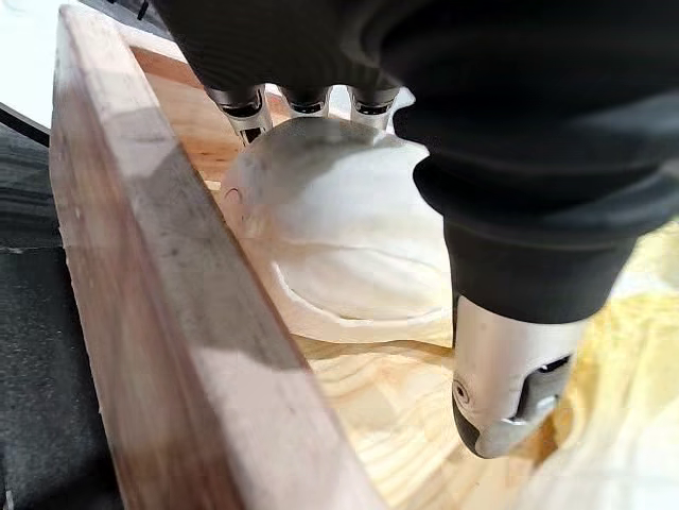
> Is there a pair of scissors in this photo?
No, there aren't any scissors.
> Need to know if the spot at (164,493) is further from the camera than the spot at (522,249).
Yes
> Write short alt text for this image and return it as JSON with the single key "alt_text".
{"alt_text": "A black robot hand with silver fingertips over a smooth, pale rounded object in a wooden box"}
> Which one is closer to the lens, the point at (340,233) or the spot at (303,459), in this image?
spot at (303,459)
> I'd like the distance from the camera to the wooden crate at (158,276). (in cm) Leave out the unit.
7.5
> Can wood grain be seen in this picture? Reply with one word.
Yes
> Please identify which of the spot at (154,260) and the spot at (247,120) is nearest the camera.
spot at (154,260)
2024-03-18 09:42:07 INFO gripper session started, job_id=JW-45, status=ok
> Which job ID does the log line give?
The job ID in the log line is JW-45.
